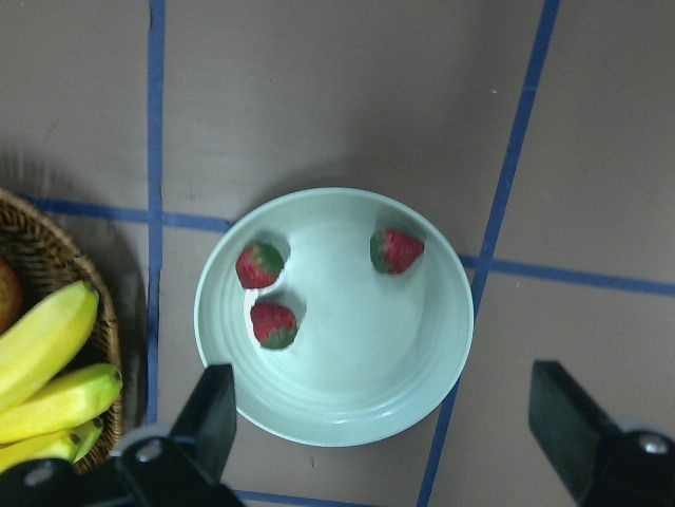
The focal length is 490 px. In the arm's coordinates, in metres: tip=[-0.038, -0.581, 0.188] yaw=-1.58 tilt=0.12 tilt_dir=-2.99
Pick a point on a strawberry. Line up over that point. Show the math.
Strawberry: pixel (394, 250)
Where the gripper would land: (362, 220)
Offset right in the picture ≈ 0.020 m
Offset up in the picture ≈ -0.018 m
Picture right, in the arm's axes = (cos(yaw), sin(yaw)) = (cos(-1.58), sin(-1.58)) = (-0.009, -1.000)
Picture up, in the arm's axes = (-sin(yaw), cos(yaw)) = (1.000, -0.009)
Move = offset right · picture right + offset up · picture up = 0.020 · (-0.009, -1.000) + (-0.018) · (1.000, -0.009) = (-0.018, -0.020) m
New position = tip + move = (-0.038, -0.581) + (-0.018, -0.020) = (-0.056, -0.601) m
Length of the move = √((-0.018)² + (-0.020)²) = 0.027 m
Already lined up (within 0.02 m)? 0.027 ≥ 0.02, so no
